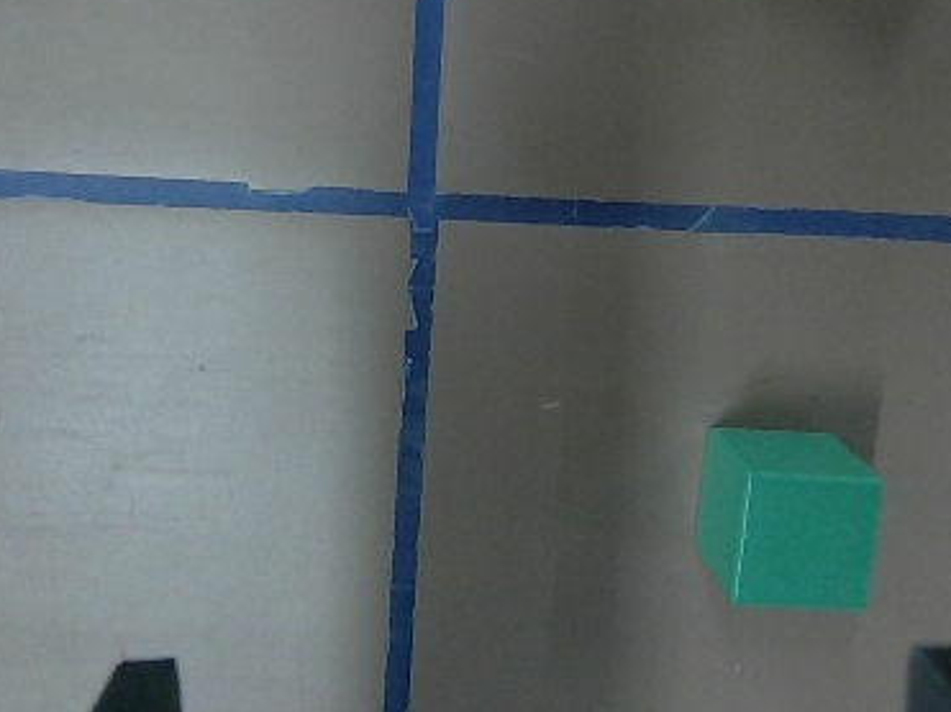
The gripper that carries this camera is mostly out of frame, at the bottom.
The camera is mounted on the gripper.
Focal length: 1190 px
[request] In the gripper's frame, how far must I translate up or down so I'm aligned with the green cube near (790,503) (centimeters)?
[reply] 6 down
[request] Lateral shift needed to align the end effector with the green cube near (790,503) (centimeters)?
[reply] 10 right
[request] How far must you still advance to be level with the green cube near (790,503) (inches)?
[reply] 10
